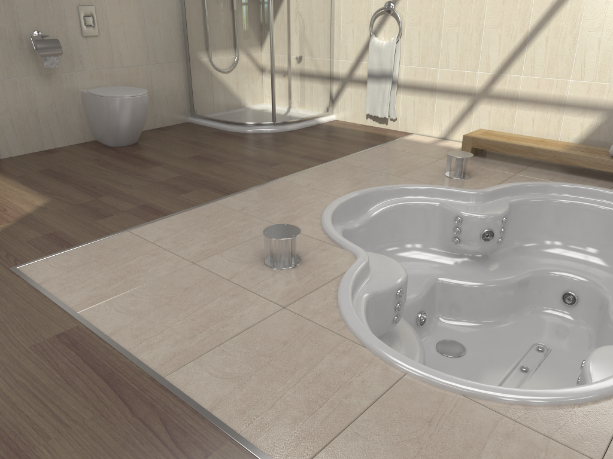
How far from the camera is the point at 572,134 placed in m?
3.38

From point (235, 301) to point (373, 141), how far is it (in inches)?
93.8

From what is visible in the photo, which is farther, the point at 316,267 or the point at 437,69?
the point at 437,69

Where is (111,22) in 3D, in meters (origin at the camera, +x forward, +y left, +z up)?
(3.84, 1.41, 1.50)

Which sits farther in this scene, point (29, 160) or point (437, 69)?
point (437, 69)

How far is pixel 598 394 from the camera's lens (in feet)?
4.57

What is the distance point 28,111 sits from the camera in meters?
3.58

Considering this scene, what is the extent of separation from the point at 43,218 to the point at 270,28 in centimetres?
222

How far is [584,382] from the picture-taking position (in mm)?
1574

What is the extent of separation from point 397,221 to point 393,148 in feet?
3.16

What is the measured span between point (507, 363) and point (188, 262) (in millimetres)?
1584

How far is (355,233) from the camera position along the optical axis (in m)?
2.80

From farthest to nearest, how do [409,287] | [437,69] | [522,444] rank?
[437,69] > [409,287] > [522,444]

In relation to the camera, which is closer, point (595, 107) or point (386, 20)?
point (595, 107)

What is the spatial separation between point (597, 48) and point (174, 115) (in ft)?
10.2

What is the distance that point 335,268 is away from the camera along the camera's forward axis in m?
2.08

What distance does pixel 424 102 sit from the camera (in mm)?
4011

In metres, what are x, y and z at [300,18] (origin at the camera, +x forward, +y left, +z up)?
(4.04, 0.04, 1.61)

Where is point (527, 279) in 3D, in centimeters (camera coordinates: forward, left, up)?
(288, -120, -27)

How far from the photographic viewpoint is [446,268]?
2907mm

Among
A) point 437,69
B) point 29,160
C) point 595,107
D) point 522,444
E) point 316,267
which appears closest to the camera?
point 522,444

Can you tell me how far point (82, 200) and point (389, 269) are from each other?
1.67 meters

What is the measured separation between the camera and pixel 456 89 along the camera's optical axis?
381cm
